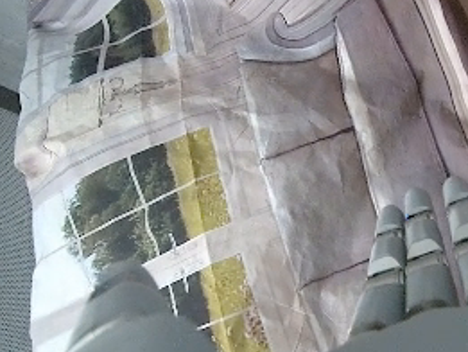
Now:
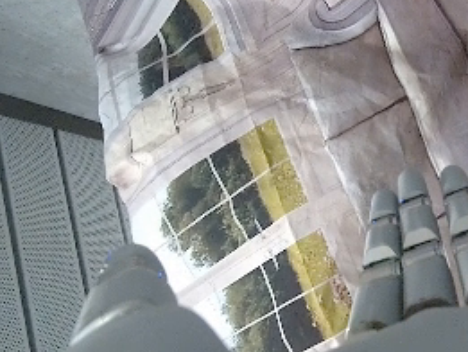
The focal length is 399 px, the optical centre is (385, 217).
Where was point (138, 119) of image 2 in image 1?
[61, 105]
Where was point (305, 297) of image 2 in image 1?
[213, 327]
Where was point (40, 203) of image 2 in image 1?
out of view
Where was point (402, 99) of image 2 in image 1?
[348, 130]
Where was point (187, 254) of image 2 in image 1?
[88, 261]
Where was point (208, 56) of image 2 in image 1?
[152, 51]
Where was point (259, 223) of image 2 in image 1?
[173, 238]
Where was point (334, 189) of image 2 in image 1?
[262, 212]
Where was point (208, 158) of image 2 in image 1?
[129, 159]
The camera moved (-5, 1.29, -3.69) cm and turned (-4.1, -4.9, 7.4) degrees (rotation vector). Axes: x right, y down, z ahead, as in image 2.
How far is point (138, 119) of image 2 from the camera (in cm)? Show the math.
Same point in image 1: (61, 105)
Lens distortion: small, but non-square pixels can throw off triangulation
Estimated depth ≈ 74.1 cm
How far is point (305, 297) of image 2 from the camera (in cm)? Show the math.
Same point in image 1: (213, 327)
Lens distortion: small, but non-square pixels can throw off triangulation
Estimated depth ≈ 62.0 cm
